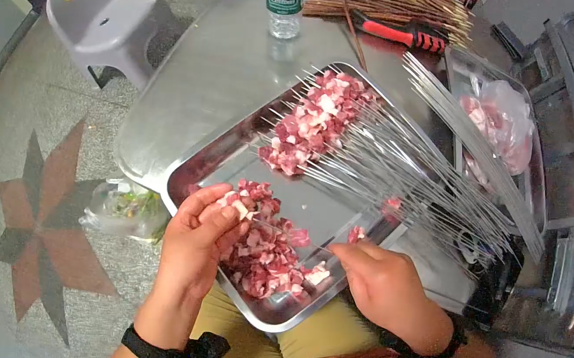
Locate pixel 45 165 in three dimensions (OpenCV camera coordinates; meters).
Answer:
(-1.194, -0.091, 0.936)

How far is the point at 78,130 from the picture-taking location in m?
0.959

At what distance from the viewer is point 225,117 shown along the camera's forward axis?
413mm

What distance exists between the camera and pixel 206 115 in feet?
1.353

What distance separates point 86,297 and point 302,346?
0.934 metres

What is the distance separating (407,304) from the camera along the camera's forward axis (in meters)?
0.216

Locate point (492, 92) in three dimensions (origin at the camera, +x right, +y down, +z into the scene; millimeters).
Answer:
(366, -157, 355)

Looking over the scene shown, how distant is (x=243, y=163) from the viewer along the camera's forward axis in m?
0.391

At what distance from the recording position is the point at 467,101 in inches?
14.74

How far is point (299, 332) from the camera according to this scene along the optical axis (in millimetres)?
388

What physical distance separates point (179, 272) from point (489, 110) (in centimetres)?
50.8

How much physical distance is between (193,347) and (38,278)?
3.963 ft

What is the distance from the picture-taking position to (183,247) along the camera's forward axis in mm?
233

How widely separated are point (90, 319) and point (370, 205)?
1.095 metres

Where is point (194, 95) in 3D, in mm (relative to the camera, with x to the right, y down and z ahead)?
(-155, -146, 426)

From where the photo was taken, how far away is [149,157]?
1.279 ft

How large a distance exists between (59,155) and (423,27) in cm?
145.9
